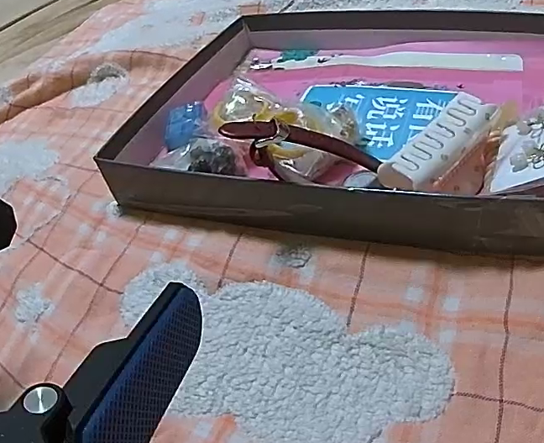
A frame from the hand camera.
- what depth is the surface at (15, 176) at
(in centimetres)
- 42.2cm.
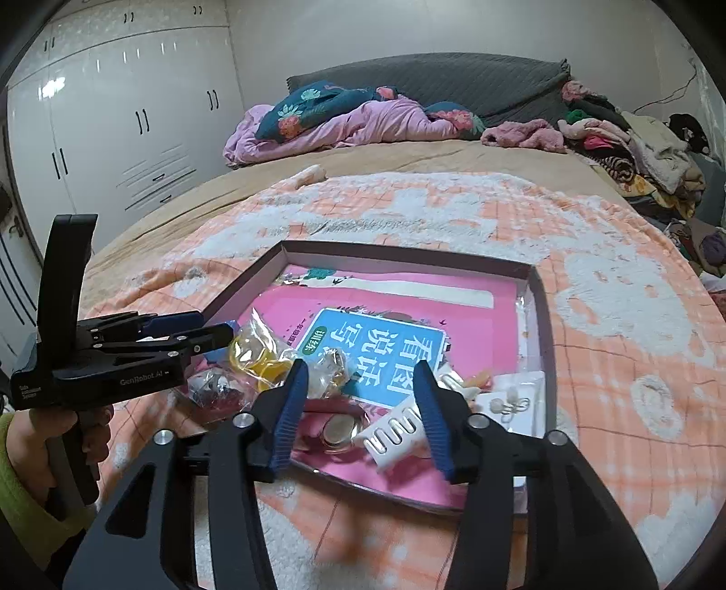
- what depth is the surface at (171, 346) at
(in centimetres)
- 14.4cm.
